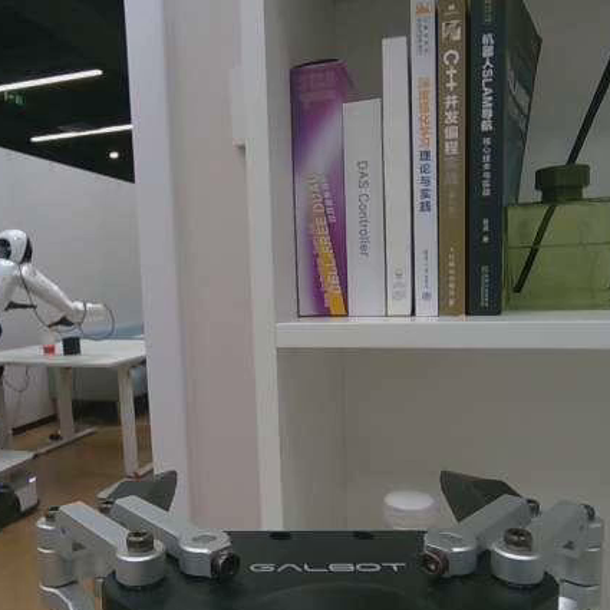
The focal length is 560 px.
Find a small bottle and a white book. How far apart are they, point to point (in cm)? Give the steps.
Small bottle: pixel (563, 269), depth ≈ 45.9 cm
White book: pixel (366, 261), depth ≈ 45.4 cm
Offset across the image ≈ 16.3 cm
Depth offset = 45.9 - 45.4 = 0.5 cm
Straight-line distance = √(offset across the image² + depth offset²) = √(16.3² + 0.5²) = 16.3 cm
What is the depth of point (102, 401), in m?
4.934
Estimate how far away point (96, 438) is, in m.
4.116
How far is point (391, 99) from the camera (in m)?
0.426
